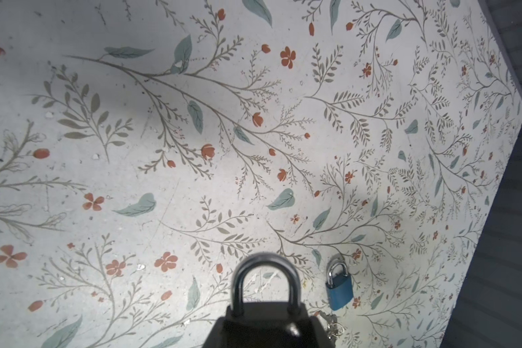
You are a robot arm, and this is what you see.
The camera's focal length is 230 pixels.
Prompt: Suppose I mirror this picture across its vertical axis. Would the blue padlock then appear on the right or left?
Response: Left.

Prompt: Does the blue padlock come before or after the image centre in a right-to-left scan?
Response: Before.

